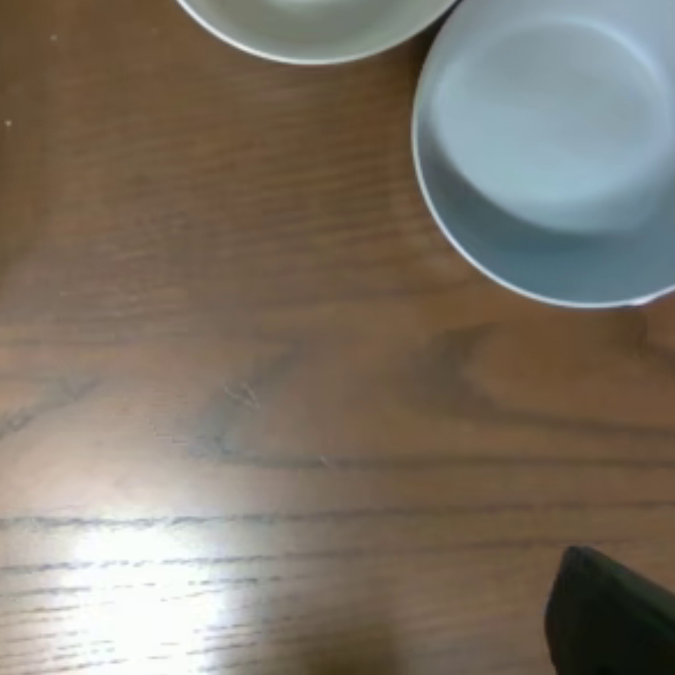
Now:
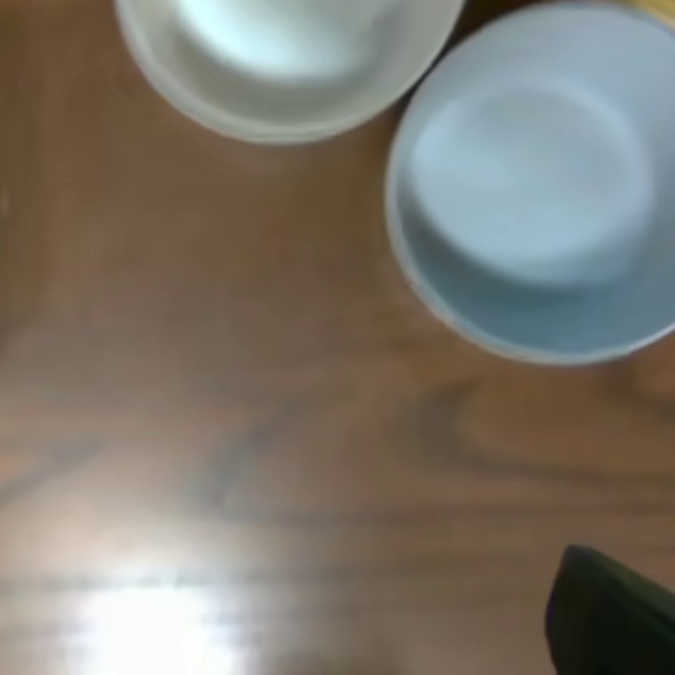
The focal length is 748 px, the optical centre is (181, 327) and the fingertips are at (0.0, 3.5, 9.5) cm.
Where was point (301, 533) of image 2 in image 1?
[301, 477]
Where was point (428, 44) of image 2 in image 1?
out of view
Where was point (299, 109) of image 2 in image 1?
[321, 36]
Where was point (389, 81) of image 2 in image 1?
[417, 9]
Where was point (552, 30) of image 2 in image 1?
out of view
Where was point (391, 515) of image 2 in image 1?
[393, 461]
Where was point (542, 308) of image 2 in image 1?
[560, 256]
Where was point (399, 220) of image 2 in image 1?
[419, 159]
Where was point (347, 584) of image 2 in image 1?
[344, 530]
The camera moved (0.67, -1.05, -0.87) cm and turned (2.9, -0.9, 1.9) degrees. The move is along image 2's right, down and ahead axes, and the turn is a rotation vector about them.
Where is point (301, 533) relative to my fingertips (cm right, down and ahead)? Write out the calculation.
Same point in image 1: (301, 477)
Lens distortion: small
Corrected for the turn = (301, 477) rotated by (-2.9, 0.9, -1.9) degrees = (320, 513)
Parallax in y = 513 − 533 = -20 px
Pixels from centre = 513 − 327 = 186 px
Depth = (focal length × move down − pixels from centre × move ahead) / parallax = (748 × (-1.05) − 186 × (-0.87)) / (-20) = (-785.4 − (-161.82)) / (-20) = -623.58 / (-20) = 31.2 cm
Right of the camera = (x − centre x) × depth / focal length = (301 − 181) × 31.2 / 748 = 5.0 cm
Down from the camera = (y − centre y) × depth / focal length = (533 − 327) × 31.2 / 748 = 8.6 cm
From the fingertips = (right, down, depth) − fingertips = (5.0, 8.6, 31.2) − (0.0, 3.5, 9.5) = (5.0, 5.1, 21.7) cm
If I closed now, would that point be between the fingertips? no
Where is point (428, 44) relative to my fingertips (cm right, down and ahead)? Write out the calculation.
Same point in image 1: out of view, so can't triangulate
Depth by eye ≈ 26.1 cm
Right of the camera = (x − centre x) × depth / focal length = (428 − 181) × 26.1 / 748 = 8.6 cm
Down from the camera = (y − centre y) × depth / focal length = (44 − 327) × 26.1 / 748 = -9.9 cm
From the fingertips = (right, down, depth) − fingertips = (8.6, -9.9, 26.1) − (0.0, 3.5, 9.5) = (8.6, -13.4, 16.6) cm
If I closed now, would that point be between the fingertips? no
